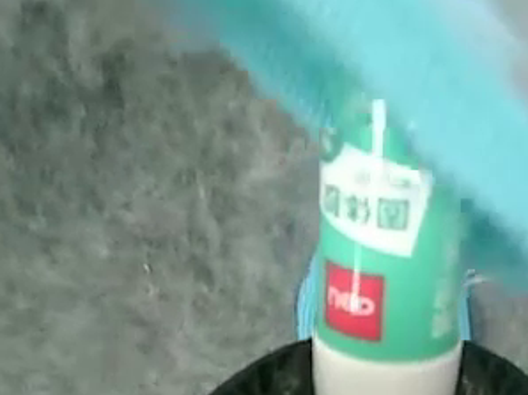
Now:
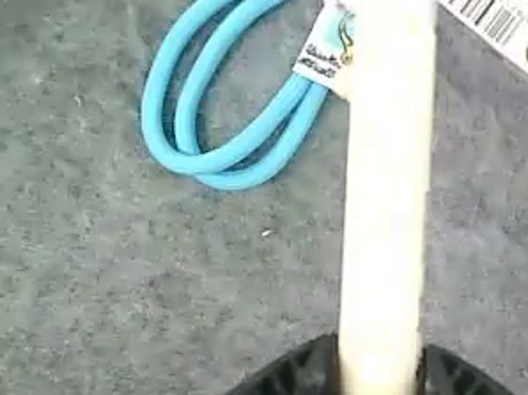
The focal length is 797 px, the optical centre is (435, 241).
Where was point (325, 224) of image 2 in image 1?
out of view
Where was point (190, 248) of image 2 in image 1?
out of view
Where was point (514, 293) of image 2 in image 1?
out of view
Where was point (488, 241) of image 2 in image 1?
out of view
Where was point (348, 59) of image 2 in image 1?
hidden
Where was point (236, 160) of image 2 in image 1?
hidden
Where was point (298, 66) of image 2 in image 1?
hidden
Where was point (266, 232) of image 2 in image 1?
out of view
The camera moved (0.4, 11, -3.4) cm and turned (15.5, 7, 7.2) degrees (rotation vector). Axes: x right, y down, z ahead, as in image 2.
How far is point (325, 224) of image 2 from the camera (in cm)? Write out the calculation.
Same point in image 1: out of view, so can't triangulate
Estimated depth ≈ 23.6 cm
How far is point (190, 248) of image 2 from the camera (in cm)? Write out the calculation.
Same point in image 1: out of view, so can't triangulate
Estimated depth ≈ 23.2 cm
